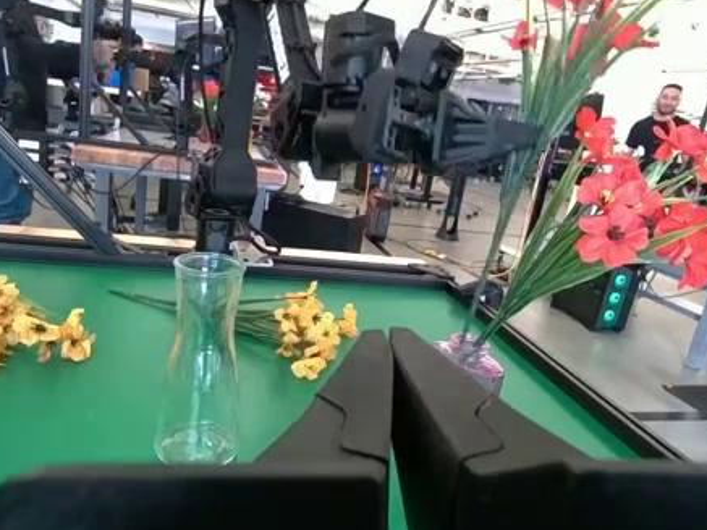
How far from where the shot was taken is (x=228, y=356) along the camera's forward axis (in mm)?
364

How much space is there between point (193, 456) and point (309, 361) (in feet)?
0.589

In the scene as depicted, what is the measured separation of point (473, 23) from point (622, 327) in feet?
9.742

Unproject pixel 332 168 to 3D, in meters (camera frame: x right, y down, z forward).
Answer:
(-0.021, -0.094, 0.515)

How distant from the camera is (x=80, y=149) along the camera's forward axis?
222.8 cm

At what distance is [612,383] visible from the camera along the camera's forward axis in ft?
9.227

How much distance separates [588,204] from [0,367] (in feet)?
1.619

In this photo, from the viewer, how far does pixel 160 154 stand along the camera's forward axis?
7.626ft

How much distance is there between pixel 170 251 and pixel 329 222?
91.58 inches

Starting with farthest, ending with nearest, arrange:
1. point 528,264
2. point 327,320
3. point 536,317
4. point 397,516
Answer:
point 536,317 → point 327,320 → point 528,264 → point 397,516

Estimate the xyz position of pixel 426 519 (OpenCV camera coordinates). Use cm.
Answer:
(1.0, 3.7, 7.6)

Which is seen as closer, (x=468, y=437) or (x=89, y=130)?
(x=468, y=437)

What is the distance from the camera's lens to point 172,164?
233.0cm

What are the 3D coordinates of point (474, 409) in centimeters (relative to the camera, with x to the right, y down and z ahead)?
(1.6, 1.9, 7.1)

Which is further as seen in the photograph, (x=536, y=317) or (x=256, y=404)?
(x=536, y=317)

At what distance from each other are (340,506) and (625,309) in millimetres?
4037

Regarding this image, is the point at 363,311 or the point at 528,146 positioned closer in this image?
the point at 528,146

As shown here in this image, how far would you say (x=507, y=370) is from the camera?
1.998ft

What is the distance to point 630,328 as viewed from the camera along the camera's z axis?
12.249ft

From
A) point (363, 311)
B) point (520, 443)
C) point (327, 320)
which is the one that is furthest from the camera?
point (363, 311)

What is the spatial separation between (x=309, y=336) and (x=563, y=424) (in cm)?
26.3

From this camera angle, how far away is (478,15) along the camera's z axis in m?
4.824

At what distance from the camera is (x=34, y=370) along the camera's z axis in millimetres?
452
